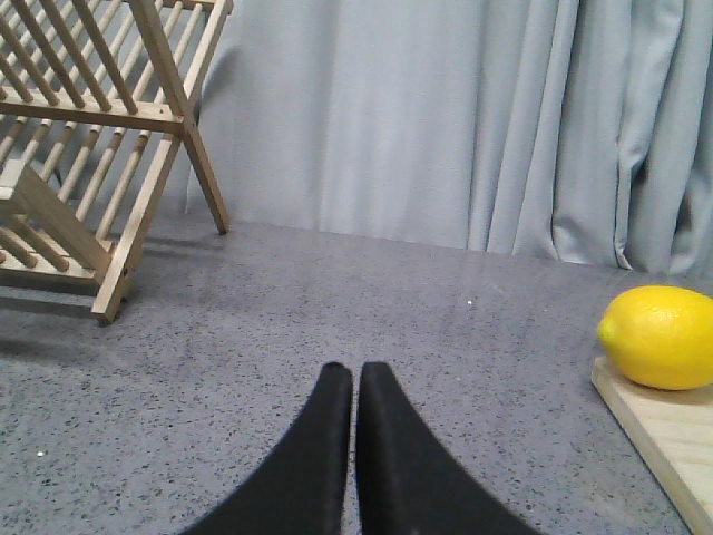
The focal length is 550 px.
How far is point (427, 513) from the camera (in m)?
0.066
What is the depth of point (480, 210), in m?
0.714
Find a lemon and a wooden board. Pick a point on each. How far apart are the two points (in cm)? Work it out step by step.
Lemon: pixel (654, 331), depth ≈ 32.9 cm
Wooden board: pixel (666, 424), depth ≈ 31.5 cm
Difference in the image plane ≈ 5.0 cm
Depth difference = 32.9 − 31.5 = 1.4 cm
Distance = √(difference in the image plane² + depth difference²) = √(5.0² + 1.4²) = 5.2 cm
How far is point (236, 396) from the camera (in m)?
0.330
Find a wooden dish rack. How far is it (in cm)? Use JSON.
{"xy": [70, 50], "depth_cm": 41.1}
